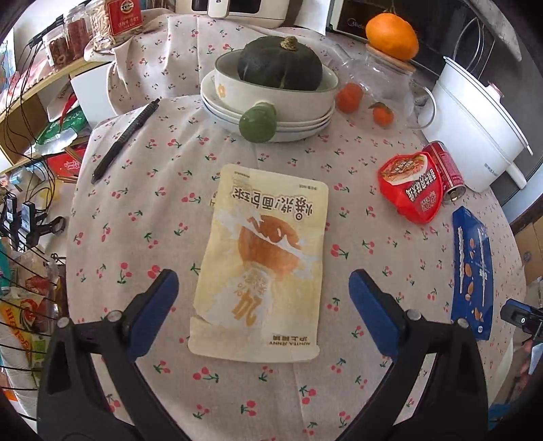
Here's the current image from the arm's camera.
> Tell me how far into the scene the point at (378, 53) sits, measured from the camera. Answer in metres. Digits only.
0.186
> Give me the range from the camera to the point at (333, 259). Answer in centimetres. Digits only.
16.9
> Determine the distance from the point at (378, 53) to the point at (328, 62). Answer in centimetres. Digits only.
11.7
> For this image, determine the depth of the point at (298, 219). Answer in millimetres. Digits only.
167
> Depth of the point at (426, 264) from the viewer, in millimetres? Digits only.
173
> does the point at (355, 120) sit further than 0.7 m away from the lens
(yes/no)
No.
